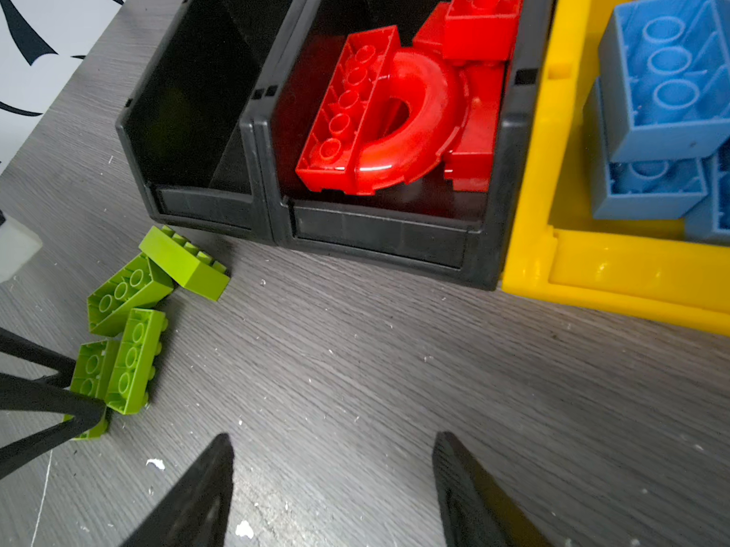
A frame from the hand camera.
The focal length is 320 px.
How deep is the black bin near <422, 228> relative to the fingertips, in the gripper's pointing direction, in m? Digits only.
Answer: 0.073
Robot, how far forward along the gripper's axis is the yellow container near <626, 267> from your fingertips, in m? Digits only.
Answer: 0.037
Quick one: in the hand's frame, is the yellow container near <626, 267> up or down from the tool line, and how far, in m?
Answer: up 0.037
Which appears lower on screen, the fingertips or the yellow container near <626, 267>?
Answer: the fingertips
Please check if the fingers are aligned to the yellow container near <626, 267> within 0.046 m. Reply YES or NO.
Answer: NO
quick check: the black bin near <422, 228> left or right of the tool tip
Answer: right
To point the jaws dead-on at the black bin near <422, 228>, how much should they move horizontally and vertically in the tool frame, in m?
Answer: right 0.040, up 0.038
